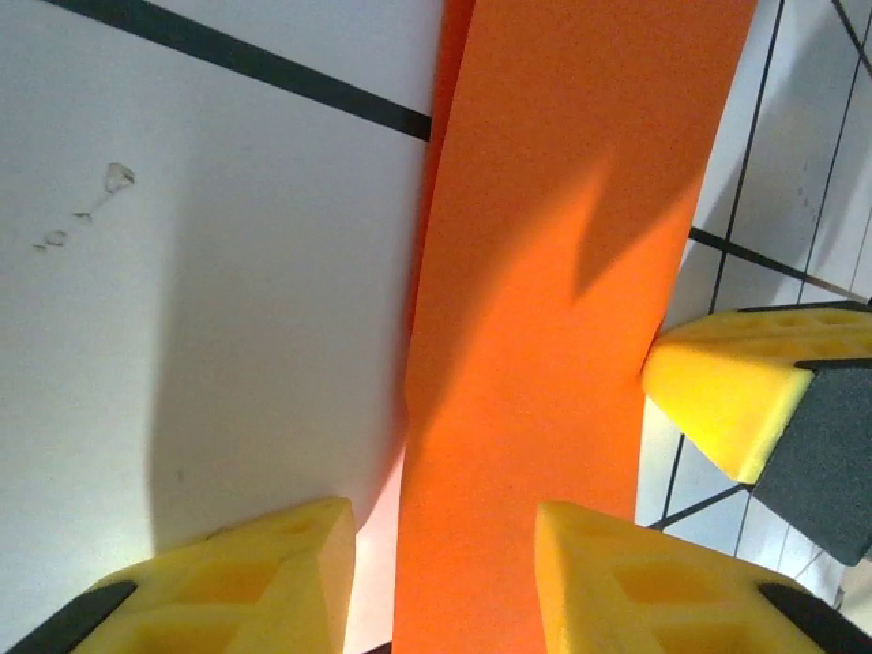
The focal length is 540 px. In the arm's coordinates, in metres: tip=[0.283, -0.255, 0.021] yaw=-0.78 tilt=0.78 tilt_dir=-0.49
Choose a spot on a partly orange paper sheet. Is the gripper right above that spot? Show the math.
Partly orange paper sheet: pixel (586, 109)
Where the gripper would land: (407, 504)
Gap right in the image ≈ 0.047 m
Gap up in the image ≈ 0.073 m
Image right, in the arm's axes = (cos(yaw), sin(yaw)) = (cos(-0.78), sin(-0.78)) = (0.711, -0.703)
Image up, in the arm's axes = (-sin(yaw), cos(yaw)) = (0.703, 0.711)
Move = gap right * image right + gap up * image up = 0.047 * (0.711, -0.703) + 0.073 * (0.703, 0.711) = (0.085, 0.019) m
New position = tip + move = (0.283, -0.255) + (0.085, 0.019) = (0.368, -0.236) m
Length of the move = sqrt(0.085^2 + 0.019^2) = 0.087 m
Lined up (within 0.02 m)? 0.087 >= 0.02, so no
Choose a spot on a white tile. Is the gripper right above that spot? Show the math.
White tile: pixel (376, 47)
Where the gripper would land: (407, 504)
Gap right in the image ≈ -0.002 m
Gap up in the image ≈ 0.078 m
Image right, in the arm's axes = (cos(yaw), sin(yaw)) = (cos(-0.78), sin(-0.78)) = (0.711, -0.703)
Image up, in the arm's axes = (-sin(yaw), cos(yaw)) = (0.703, 0.711)
Move = gap right * image right + gap up * image up = -0.002 * (0.711, -0.703) + 0.078 * (0.703, 0.711) = (0.053, 0.057) m
New position = tip + move = (0.283, -0.255) + (0.053, 0.057) = (0.336, -0.198) m
Length of the move = sqrt(0.053^2 + 0.057^2) = 0.078 m
Lined up (within 0.02 m)? 0.078 >= 0.02, so no
